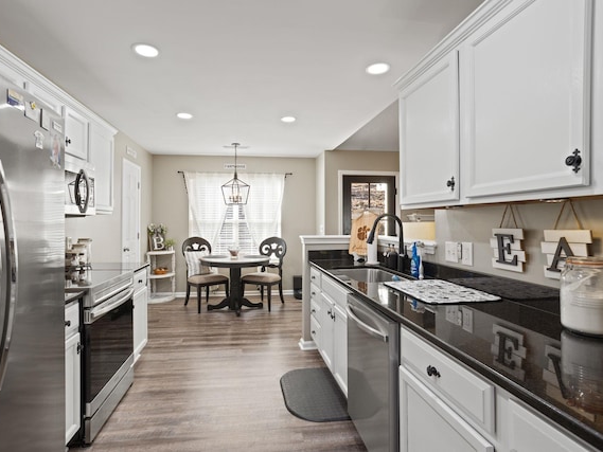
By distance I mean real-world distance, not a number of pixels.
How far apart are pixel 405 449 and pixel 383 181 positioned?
4.79m

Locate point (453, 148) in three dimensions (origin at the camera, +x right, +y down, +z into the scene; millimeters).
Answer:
(693, -355, 1577)

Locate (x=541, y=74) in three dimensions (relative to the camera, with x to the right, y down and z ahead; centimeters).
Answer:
(76, -48, 111)

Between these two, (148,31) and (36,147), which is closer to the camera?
(36,147)

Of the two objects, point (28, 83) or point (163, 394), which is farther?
point (163, 394)

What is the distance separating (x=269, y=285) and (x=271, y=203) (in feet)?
5.71

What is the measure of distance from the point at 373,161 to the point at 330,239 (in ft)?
9.39

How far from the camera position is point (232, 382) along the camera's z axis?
8.69 feet

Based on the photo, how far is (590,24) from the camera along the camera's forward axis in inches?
37.3

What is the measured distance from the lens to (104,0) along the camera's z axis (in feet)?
5.63

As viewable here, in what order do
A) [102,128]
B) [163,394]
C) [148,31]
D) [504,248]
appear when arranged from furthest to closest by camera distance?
[102,128] → [163,394] → [148,31] → [504,248]

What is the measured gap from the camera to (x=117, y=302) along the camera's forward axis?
2.19 metres

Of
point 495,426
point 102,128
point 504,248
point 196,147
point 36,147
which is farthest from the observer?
point 196,147

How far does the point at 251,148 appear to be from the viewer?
17.6ft

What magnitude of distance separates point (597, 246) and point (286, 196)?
5045 mm

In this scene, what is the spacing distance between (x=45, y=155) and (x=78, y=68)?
1677 millimetres

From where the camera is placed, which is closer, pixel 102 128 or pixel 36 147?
pixel 36 147

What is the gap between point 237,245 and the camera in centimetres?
592

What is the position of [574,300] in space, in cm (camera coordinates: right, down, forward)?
(86, 23, 110)

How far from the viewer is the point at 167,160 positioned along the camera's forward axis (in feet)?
18.9

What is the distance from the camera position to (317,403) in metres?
2.34

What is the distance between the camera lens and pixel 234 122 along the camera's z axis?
12.9 ft

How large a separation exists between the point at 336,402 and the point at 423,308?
51.1 inches
